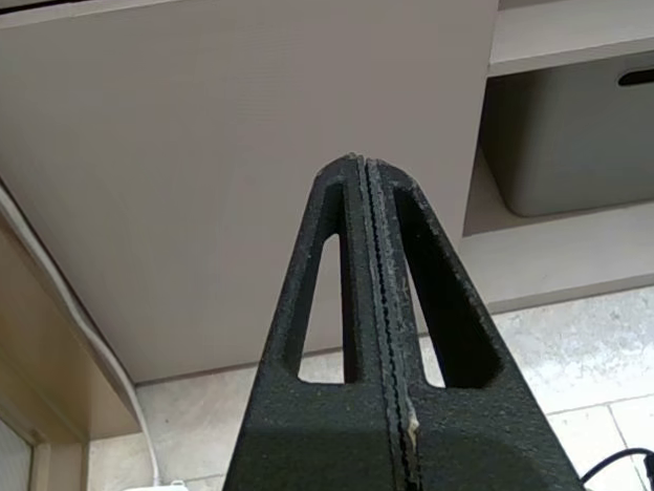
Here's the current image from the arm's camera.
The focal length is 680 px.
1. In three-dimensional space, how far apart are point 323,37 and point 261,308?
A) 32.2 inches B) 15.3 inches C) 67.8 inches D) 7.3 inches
B) 15.3 inches
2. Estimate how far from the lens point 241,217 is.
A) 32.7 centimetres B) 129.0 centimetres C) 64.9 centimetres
C) 64.9 centimetres
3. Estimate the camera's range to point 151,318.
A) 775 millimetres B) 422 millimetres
A) 775 millimetres
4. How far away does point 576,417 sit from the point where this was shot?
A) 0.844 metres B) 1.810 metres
A) 0.844 metres
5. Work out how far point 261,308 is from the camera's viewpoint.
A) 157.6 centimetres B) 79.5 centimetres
B) 79.5 centimetres
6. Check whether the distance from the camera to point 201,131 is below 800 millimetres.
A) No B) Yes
B) Yes
